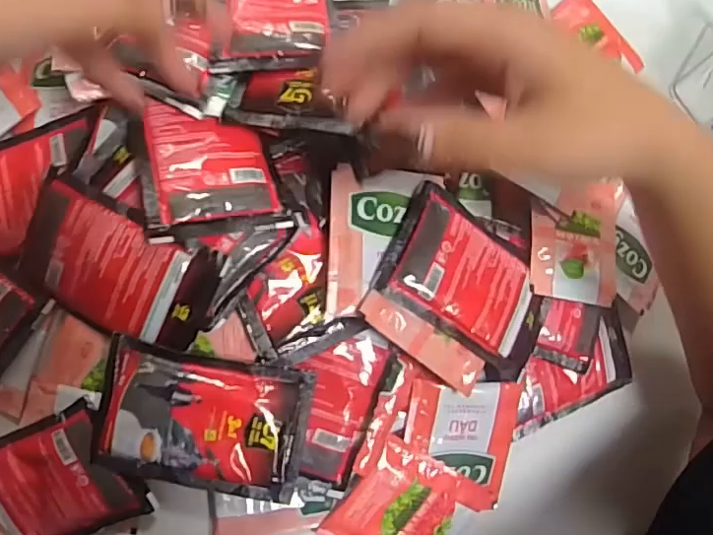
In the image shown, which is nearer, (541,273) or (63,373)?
(63,373)

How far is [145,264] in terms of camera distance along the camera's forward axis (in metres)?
0.264

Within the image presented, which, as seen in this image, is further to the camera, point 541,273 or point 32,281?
point 541,273

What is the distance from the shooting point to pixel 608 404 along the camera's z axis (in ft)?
1.129

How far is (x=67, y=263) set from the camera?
264 mm

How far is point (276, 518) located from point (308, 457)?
0.041m

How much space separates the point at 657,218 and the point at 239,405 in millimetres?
209

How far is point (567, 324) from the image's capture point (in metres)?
0.332

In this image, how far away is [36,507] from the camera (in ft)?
0.857

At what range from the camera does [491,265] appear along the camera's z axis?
0.312 metres

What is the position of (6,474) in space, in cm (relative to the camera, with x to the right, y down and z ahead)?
(-16.8, 11.5, 26.0)

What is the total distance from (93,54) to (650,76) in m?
0.368

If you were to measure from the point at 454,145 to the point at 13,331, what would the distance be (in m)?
0.224

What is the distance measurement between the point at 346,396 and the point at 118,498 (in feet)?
0.400

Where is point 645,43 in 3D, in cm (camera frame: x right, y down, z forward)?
(22.4, -14.9, 39.3)

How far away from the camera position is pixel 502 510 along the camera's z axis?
320 mm

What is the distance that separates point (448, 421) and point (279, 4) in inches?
9.39

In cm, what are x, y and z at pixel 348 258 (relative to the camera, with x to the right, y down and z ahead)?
(-0.4, -0.4, 29.0)

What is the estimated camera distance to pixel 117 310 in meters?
0.270

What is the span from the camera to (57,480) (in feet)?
0.860
